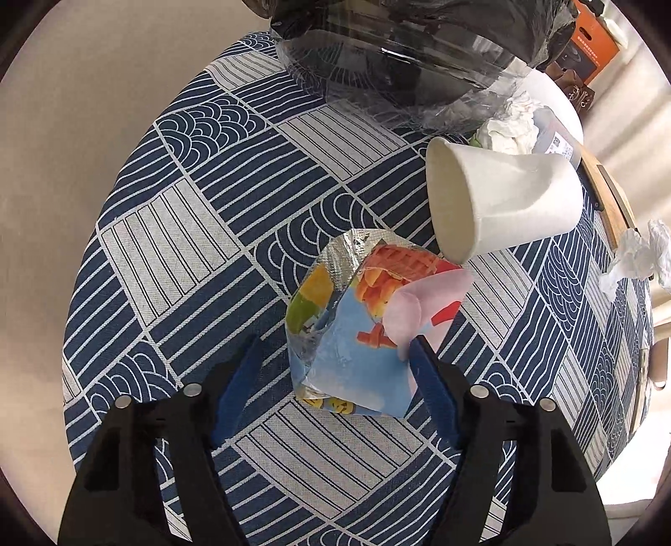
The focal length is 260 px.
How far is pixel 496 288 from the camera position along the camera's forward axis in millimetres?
155

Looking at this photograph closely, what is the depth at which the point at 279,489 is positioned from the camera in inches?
3.85

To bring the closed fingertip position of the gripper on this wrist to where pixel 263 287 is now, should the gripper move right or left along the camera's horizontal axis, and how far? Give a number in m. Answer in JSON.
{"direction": "left", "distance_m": 0.037}

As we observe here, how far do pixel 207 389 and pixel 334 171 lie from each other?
0.144 metres

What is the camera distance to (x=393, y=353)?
10.9cm

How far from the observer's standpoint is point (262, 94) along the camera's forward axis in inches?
7.07

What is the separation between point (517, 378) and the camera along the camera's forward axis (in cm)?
13.7

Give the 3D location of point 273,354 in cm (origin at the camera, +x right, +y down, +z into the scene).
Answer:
(-3.1, 4.0, 12.1)

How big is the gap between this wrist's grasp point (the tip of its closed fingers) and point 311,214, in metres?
0.073

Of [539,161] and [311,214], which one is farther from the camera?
[311,214]

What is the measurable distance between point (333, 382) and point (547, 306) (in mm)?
190

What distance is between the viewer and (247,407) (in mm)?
111

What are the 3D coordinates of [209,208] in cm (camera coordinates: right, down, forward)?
(-7.5, -3.9, 13.9)

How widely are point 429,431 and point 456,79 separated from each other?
213 millimetres

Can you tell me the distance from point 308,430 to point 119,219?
17.2cm

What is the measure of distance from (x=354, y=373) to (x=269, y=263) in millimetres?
72

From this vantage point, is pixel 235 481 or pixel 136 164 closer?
pixel 235 481

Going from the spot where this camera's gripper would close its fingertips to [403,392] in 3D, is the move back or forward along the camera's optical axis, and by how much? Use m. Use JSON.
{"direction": "back", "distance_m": 0.019}

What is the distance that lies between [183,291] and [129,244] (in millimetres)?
54

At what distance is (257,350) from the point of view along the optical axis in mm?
108

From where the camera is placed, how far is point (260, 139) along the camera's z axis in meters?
0.162

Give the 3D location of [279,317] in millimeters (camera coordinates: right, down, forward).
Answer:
(-28, 22, 127)

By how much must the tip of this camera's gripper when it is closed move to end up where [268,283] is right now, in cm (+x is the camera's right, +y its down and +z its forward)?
(-3.4, -3.0, 0.1)

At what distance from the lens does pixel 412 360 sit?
0.107 meters
